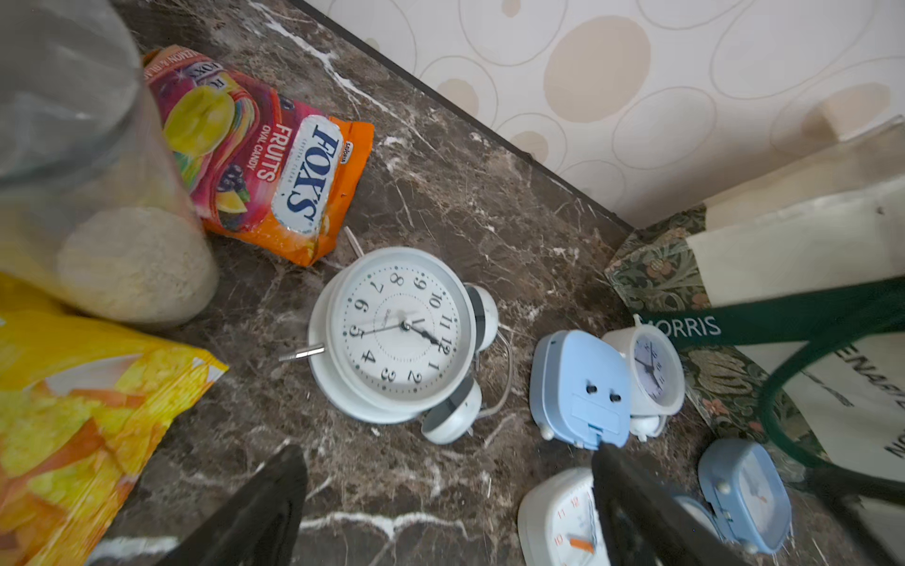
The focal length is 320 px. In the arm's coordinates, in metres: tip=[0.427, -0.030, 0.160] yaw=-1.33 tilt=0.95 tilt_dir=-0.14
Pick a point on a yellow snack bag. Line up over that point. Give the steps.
Yellow snack bag: at (99, 384)
Where the gripper would land: (348, 439)
Error right in the image ~ -0.122 m
Error up in the image ~ 0.026 m
Image right, in the arm's axes = (cos(yaw), sin(yaw)) = (cos(-1.33), sin(-1.33)) = (0.238, -0.971)
Image up, in the arm's axes = (-sin(yaw), cos(yaw)) = (0.971, 0.238)
Move = error right * image right + error up * image up = -0.122 * (0.238, -0.971) + 0.026 * (0.971, 0.238) = (-0.004, 0.125) m
Goal = tip + move = (0.427, -0.030) + (-0.004, 0.125) = (0.423, 0.095) m
Length of the move = sqrt((-0.004)**2 + 0.125**2) = 0.125 m
Lined up to begin with (within 0.02 m)? 0.125 >= 0.02, so no
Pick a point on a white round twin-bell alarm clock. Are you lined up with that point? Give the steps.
White round twin-bell alarm clock: at (400, 327)
Where the gripper would land: (348, 439)
Error right in the image ~ 0.017 m
Error up in the image ~ 0.066 m
Image right, in the arm's axes = (cos(yaw), sin(yaw)) = (cos(-1.33), sin(-1.33)) = (0.238, -0.971)
Image up, in the arm's axes = (-sin(yaw), cos(yaw)) = (0.971, 0.238)
Move = error right * image right + error up * image up = 0.017 * (0.238, -0.971) + 0.066 * (0.971, 0.238) = (0.068, -0.001) m
Goal = tip + move = (0.427, -0.030) + (0.068, -0.001) = (0.495, -0.031) m
Length of the move = sqrt(0.068**2 + (-0.001)**2) = 0.068 m
Lined up (within 0.02 m)? 0.068 >= 0.02, so no
